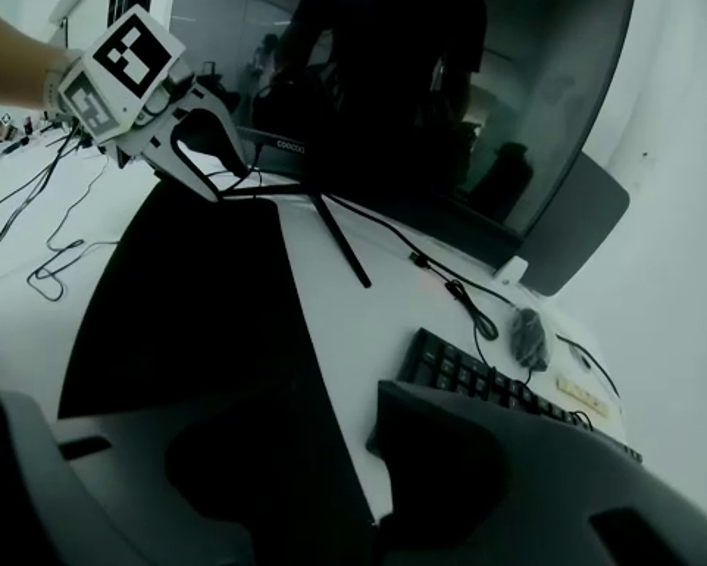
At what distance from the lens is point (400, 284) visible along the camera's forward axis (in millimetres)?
294

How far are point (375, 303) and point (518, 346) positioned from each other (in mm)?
202

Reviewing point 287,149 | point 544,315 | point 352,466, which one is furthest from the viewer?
point 544,315

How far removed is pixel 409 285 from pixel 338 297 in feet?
0.341

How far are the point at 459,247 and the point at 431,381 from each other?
0.278 meters

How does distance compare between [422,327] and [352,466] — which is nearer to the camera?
[352,466]

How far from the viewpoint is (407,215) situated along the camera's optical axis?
1.232 feet

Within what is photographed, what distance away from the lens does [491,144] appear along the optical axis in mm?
183

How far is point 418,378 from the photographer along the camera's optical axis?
0.178 m

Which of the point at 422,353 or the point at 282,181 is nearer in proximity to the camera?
the point at 422,353

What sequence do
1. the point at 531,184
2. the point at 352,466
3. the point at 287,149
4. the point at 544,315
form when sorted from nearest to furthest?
the point at 352,466 → the point at 531,184 → the point at 287,149 → the point at 544,315

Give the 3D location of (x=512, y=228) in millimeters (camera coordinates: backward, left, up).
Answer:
(-222, -181, 61)

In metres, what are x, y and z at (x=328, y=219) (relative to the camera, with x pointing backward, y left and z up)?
(-0.330, 0.038, 0.097)

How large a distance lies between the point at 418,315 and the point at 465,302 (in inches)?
3.49

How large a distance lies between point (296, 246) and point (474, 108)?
25.9 cm

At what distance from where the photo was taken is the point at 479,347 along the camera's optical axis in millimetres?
251

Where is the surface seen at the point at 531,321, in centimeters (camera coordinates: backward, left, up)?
(-26.8, -25.0, -5.4)

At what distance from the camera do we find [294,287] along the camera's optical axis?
0.782ft

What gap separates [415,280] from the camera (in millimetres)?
310

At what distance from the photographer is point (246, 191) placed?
0.333 m

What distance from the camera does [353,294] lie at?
0.259 m

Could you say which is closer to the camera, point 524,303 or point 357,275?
point 357,275

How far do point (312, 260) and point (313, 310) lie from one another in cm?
7.8
